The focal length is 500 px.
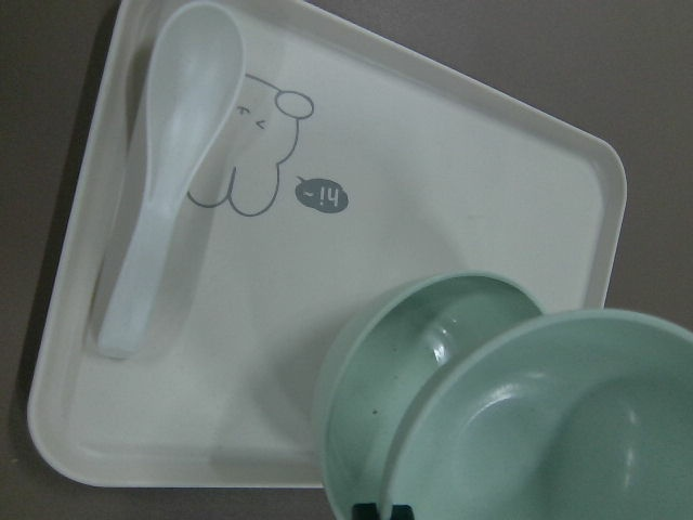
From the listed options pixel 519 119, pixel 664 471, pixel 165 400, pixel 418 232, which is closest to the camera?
pixel 664 471

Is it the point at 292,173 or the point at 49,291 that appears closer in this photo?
the point at 49,291

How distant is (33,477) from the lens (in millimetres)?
203

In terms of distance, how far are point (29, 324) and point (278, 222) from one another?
0.362 feet

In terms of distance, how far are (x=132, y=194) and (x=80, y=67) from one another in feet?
0.177

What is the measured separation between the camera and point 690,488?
0.623 feet

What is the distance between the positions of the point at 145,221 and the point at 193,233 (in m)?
0.027

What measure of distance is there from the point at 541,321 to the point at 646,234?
0.234 metres

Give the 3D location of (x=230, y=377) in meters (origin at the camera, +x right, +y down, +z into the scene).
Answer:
(-0.054, 0.053, 0.235)

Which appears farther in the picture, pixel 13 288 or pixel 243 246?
pixel 243 246

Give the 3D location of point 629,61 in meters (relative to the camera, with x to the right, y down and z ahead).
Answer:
(0.189, -0.135, 0.335)

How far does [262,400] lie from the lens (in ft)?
0.798

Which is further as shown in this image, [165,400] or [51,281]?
[165,400]

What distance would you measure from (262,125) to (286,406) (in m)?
0.136

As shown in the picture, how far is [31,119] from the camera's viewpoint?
0.633 ft

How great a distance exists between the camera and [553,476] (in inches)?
8.09

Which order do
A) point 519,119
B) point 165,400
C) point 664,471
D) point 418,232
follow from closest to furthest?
point 664,471 → point 165,400 → point 418,232 → point 519,119

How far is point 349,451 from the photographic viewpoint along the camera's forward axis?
0.222 metres

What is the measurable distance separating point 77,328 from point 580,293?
293mm

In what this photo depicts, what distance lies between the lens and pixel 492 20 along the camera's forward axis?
0.284 meters

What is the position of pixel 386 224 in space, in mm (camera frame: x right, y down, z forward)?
(20, -20, 264)

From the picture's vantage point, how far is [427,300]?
248mm

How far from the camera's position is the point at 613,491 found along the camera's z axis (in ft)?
0.652
